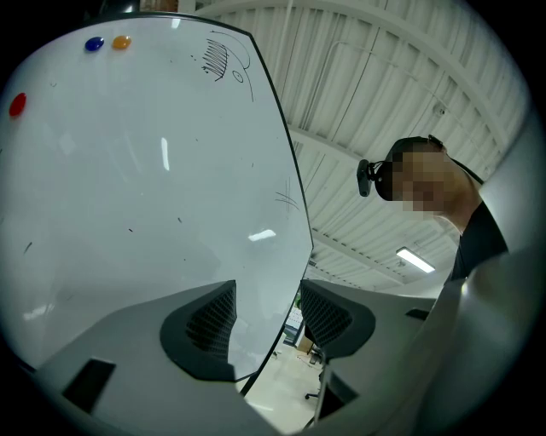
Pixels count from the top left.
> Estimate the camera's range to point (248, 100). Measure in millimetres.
Approximately 261 millimetres.
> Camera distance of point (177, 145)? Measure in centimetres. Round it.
16 centimetres.
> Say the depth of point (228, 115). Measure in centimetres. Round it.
Looks like 22 centimetres.
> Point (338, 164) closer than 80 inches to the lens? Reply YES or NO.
YES
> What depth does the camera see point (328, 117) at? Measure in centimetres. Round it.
That's 118 centimetres.
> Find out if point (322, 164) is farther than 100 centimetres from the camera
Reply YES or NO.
YES
